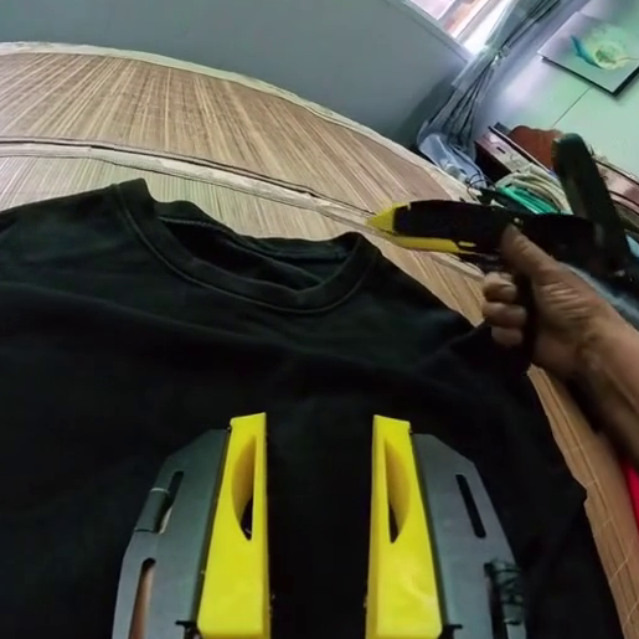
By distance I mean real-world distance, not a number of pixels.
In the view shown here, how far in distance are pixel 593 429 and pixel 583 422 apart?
59 mm

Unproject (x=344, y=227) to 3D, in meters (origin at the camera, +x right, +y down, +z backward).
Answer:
(0.031, -0.117, -0.447)

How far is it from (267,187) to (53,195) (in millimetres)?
240

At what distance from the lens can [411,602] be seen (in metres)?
0.05

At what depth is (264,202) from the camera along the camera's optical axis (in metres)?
0.39

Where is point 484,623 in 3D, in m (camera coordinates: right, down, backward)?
(0.035, 0.057, -0.047)

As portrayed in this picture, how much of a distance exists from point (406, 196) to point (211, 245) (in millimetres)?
608

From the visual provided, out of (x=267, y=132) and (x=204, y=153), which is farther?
(x=267, y=132)

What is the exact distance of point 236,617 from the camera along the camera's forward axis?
0.161 ft

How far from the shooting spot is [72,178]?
10.65 inches

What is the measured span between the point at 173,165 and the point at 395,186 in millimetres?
547

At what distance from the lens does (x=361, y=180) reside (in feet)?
2.18

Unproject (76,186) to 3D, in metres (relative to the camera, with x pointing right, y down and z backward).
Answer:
(-0.206, -0.131, -0.264)

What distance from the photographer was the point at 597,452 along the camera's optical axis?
499 mm

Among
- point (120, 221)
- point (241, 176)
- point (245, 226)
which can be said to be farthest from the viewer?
point (241, 176)

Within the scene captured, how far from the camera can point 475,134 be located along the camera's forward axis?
1.82 meters

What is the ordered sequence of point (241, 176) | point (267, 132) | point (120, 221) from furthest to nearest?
point (267, 132)
point (241, 176)
point (120, 221)

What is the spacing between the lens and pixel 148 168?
0.34 m

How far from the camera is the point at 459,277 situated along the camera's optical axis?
0.57m

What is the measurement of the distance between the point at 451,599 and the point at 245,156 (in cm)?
51.8

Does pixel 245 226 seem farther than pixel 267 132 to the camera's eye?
No

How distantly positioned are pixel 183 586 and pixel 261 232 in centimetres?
31.6
